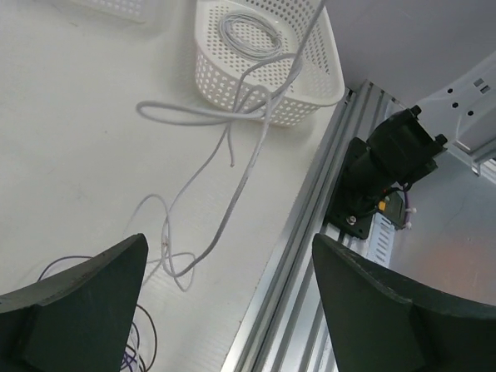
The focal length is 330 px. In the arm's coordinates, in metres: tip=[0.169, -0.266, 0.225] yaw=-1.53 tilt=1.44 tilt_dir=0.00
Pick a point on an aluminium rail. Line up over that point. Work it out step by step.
Aluminium rail: pixel (296, 274)
Spot straight below the gripper: (157, 328)
Gap right in the picture ≈ 0.165 m
Gap up in the picture ≈ 0.076 m
Picture right, in the arm's axes = (cos(yaw), sin(yaw)) = (cos(-1.53), sin(-1.53)) = (0.041, -0.999)
Picture up, in the arm's axes = (-sin(yaw), cos(yaw)) = (0.999, 0.041)
Move = gap right * picture right + gap up * picture up = 0.165 * (0.041, -0.999) + 0.076 * (0.999, 0.041) = (0.083, -0.162) m
Goal = tip + move = (0.169, -0.266) + (0.083, -0.162) = (0.252, -0.428) m
Length of the move = sqrt(0.083^2 + (-0.162)^2) = 0.182 m
Lined up to begin with (within 0.02 m)? 0.182 >= 0.02, so no
